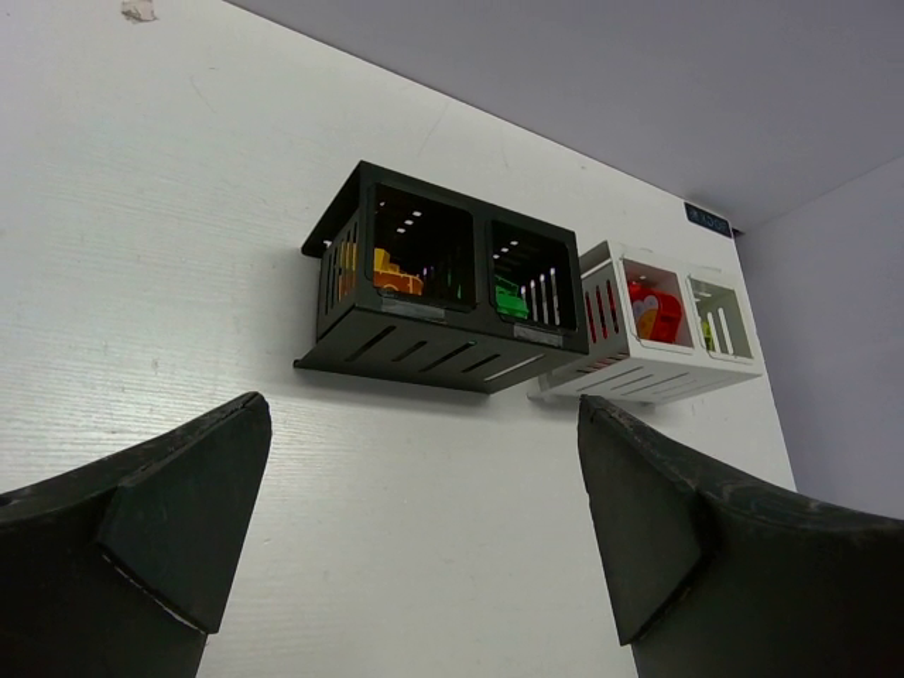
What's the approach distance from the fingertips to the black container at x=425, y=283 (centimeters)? That'd be 24.2 cm.
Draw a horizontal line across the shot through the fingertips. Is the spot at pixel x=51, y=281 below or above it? The spot at pixel x=51, y=281 appears above the fingertips in the shot.
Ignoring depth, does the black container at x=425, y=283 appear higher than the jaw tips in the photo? Yes.
